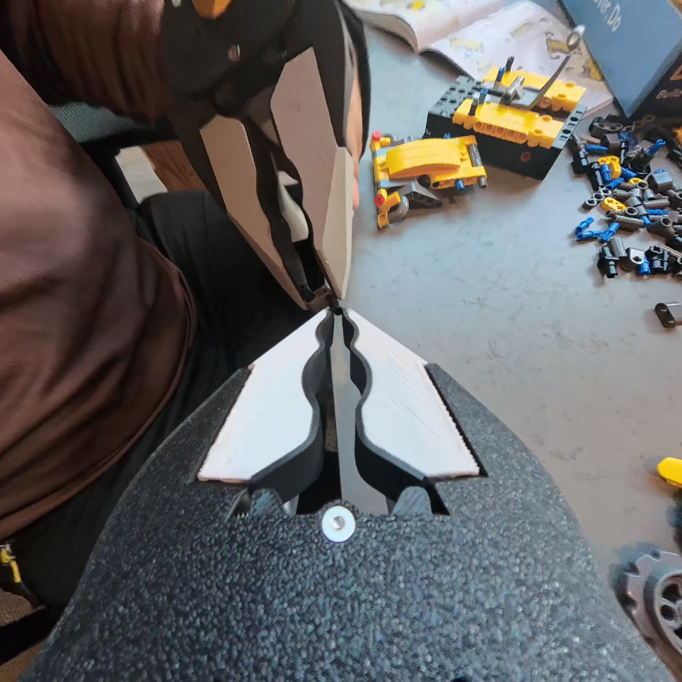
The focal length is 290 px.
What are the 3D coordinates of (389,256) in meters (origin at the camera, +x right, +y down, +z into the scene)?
(0.035, -0.062, 0.209)

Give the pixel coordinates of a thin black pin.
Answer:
[337, 310]

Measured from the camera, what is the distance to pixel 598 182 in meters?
0.213

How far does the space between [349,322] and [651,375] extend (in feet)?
0.577

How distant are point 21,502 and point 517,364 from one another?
1.174 ft

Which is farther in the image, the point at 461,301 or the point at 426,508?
the point at 461,301

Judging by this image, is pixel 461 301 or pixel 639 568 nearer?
pixel 639 568

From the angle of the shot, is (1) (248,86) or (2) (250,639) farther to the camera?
(1) (248,86)

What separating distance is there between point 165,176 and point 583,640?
1174 mm

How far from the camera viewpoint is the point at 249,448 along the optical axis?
69mm

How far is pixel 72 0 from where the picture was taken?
0.216 meters

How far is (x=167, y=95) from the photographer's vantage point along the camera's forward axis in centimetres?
24.8

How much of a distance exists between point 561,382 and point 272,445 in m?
0.170

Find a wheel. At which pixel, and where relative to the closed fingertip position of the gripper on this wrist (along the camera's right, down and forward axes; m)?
(660, 605), offset (0.127, 0.118, -0.040)

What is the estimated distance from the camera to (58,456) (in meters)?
0.212

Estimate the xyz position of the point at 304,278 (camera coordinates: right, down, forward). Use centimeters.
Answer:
(-1.9, -3.2, 14.7)

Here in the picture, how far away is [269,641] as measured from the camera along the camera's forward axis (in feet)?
0.128

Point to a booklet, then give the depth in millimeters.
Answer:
(480,37), 292 millimeters

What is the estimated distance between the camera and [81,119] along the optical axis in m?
0.351

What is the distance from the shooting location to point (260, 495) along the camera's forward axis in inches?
2.32
